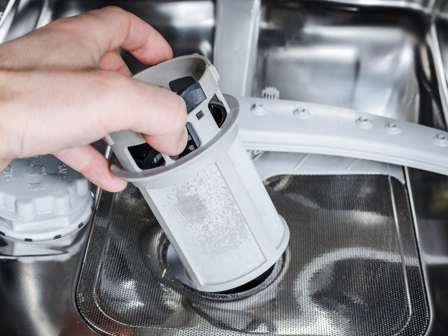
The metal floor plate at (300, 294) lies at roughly 591 mm from the camera.
